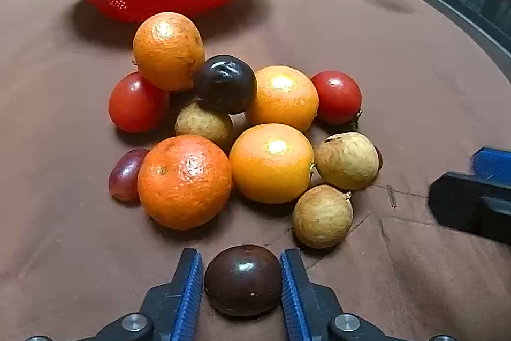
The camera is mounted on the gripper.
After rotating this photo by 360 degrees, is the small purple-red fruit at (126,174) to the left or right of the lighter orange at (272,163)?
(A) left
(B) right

A

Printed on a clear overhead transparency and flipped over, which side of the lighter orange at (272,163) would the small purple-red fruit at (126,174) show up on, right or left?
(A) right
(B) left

A

